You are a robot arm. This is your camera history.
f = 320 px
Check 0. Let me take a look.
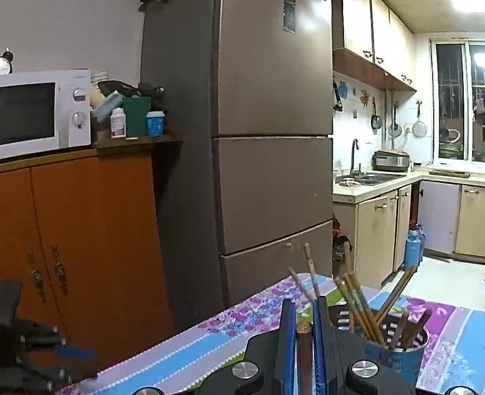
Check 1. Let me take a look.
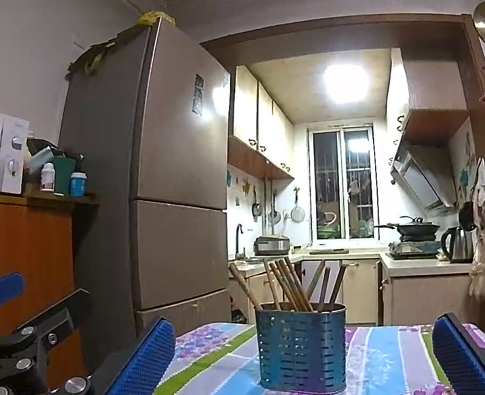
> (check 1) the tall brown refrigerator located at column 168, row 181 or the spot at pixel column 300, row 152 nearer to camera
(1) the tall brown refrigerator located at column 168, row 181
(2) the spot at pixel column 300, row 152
1
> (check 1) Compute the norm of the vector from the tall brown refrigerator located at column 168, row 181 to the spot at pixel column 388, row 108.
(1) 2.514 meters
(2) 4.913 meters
1
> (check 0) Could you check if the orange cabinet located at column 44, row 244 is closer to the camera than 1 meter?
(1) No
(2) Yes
2
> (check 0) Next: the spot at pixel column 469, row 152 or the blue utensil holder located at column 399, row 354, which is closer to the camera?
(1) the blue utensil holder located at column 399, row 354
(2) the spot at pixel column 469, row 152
1
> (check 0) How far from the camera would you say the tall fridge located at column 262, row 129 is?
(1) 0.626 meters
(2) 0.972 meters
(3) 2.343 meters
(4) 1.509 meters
2
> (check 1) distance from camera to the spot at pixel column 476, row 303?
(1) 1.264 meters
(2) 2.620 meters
1
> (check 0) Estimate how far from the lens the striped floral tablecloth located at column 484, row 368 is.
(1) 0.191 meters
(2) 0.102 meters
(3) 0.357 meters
3
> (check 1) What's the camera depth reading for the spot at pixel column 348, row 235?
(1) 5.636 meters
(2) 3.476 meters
2
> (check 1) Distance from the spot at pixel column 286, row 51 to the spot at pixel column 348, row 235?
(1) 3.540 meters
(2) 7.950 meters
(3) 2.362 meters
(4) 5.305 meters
3
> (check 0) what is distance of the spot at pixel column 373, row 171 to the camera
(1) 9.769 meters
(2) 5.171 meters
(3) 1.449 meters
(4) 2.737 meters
4
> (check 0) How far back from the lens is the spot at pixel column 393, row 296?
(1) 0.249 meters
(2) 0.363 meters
2
